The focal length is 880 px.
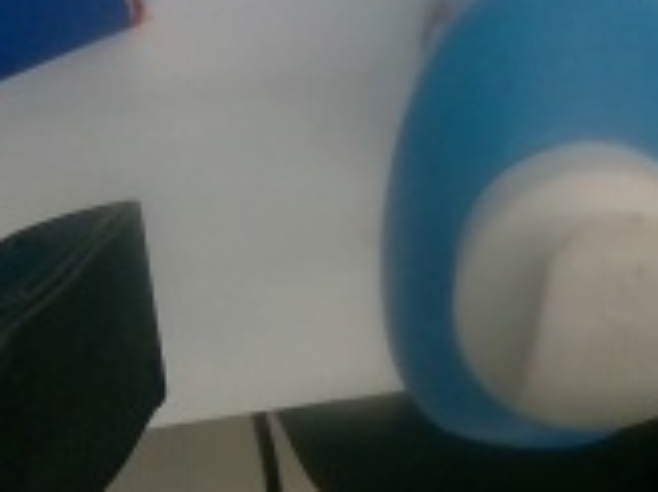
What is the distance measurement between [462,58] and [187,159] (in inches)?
7.60

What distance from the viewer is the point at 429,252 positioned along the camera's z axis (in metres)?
0.115

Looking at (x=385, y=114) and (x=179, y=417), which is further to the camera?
(x=179, y=417)

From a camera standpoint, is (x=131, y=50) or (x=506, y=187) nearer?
(x=506, y=187)

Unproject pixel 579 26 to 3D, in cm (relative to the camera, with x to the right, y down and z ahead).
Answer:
(3.2, -2.9, 10.9)

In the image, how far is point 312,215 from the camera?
30.0cm

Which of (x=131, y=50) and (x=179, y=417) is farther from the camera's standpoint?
(x=179, y=417)

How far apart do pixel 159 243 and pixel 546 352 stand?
0.771ft

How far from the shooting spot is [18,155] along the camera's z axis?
306 mm

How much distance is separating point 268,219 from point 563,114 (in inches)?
8.06

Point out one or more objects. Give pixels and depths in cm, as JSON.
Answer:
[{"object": "bottle", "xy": [567, 147], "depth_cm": 10.0}]

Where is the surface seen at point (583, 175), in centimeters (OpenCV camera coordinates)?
(2.7, -0.7, 9.1)

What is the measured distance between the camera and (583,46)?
108 mm

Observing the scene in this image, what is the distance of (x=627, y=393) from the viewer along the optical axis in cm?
9.2

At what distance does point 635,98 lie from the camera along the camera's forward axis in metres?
0.104

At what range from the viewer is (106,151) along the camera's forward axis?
0.986ft

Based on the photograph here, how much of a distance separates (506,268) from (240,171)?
0.695ft

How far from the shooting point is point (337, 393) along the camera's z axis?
325 millimetres
